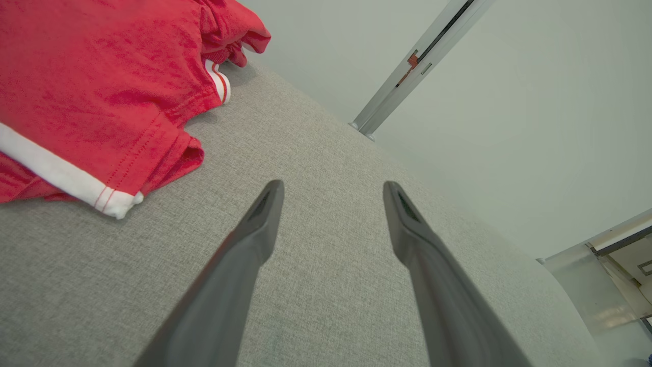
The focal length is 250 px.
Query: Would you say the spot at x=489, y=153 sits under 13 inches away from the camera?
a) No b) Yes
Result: a) No
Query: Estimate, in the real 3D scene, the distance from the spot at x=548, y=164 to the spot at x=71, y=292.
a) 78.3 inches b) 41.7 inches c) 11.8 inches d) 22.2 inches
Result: b) 41.7 inches
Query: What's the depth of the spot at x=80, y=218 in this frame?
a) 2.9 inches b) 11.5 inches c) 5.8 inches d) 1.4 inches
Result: c) 5.8 inches
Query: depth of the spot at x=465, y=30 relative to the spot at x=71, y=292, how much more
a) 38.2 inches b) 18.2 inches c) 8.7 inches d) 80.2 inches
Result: b) 18.2 inches
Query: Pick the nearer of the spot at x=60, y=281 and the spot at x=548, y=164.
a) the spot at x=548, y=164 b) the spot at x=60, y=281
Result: b) the spot at x=60, y=281
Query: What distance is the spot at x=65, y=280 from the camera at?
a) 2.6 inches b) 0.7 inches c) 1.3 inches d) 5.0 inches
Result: d) 5.0 inches
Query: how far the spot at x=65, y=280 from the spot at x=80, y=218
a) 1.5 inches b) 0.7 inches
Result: a) 1.5 inches
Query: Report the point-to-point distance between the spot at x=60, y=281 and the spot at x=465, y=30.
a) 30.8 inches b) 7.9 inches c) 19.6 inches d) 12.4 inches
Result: a) 30.8 inches
